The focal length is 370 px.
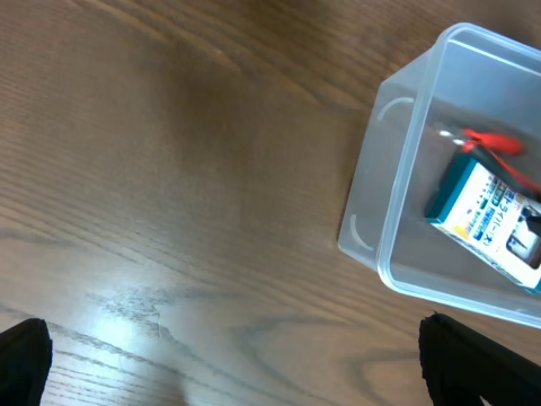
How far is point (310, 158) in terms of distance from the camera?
32.8 centimetres

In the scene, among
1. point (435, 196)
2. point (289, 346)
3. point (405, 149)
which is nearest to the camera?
point (405, 149)

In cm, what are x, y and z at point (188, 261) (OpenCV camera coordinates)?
(-6.9, 4.9, 30.4)

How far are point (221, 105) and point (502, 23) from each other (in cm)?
29.2

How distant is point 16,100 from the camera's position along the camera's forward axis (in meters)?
0.267

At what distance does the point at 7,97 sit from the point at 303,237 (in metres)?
0.264

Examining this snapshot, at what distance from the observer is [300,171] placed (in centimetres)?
32.6

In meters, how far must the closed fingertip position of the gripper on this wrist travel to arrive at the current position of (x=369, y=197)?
0.218

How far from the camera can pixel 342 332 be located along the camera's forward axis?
0.342m

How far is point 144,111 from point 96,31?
2.84 inches

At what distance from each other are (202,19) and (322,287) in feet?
0.830

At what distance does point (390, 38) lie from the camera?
34.3cm

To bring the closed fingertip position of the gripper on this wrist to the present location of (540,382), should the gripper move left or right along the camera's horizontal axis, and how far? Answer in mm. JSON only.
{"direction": "right", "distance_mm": 52}

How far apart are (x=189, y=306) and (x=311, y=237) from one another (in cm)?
12.1

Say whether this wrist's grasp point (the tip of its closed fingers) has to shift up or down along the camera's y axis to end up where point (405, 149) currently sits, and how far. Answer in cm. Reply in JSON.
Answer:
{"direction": "up", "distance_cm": 6.9}

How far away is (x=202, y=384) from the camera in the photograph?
311 millimetres

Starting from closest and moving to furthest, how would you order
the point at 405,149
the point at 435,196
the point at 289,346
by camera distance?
the point at 405,149 < the point at 289,346 < the point at 435,196

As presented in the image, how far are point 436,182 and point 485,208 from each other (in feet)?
0.153

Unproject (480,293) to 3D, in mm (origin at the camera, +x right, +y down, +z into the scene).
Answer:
(206, 89, 370)

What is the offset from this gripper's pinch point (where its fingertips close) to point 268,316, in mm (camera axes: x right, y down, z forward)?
(5, 66, 228)

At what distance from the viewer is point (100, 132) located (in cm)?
28.4

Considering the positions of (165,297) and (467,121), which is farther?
(467,121)

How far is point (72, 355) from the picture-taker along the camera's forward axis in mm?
284

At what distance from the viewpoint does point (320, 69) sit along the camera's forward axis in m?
0.327

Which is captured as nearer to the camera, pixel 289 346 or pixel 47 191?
pixel 47 191

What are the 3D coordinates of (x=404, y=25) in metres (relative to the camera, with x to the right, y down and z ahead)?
(0.123, -0.165, 0.345)

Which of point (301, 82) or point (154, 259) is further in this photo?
point (301, 82)
